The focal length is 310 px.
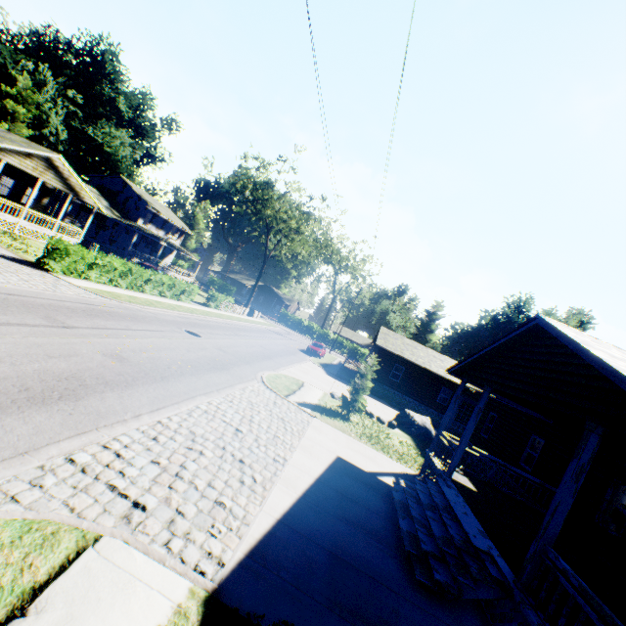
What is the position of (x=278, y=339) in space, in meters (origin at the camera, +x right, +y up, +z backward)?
(-4.05, -3.14, -36.50)

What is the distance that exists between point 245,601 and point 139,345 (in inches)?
406

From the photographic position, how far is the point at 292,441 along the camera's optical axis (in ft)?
34.1

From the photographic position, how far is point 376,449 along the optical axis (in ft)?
45.2

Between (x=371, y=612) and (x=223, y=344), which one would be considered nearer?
(x=371, y=612)

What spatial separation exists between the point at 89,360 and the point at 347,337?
232 feet

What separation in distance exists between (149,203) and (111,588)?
47466 mm

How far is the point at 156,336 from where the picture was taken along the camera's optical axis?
14.6 metres

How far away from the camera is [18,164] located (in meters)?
21.7

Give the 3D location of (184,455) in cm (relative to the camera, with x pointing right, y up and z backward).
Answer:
(-280, -310, -682)

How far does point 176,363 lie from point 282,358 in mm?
13233

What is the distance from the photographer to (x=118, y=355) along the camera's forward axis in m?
10.5

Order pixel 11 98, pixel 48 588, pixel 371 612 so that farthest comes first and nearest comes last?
pixel 11 98, pixel 371 612, pixel 48 588

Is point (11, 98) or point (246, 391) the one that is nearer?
point (246, 391)

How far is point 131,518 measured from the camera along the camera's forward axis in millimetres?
4715

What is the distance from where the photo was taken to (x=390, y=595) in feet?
19.0

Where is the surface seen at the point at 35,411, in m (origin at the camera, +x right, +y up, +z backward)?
(-5.35, -1.90, -6.04)

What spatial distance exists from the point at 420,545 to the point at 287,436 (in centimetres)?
483

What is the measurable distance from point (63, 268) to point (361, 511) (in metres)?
19.0

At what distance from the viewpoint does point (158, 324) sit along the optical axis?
17172 mm

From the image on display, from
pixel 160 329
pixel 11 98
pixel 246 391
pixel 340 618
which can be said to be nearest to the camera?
pixel 340 618

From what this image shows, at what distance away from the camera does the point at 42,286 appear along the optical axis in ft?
45.6
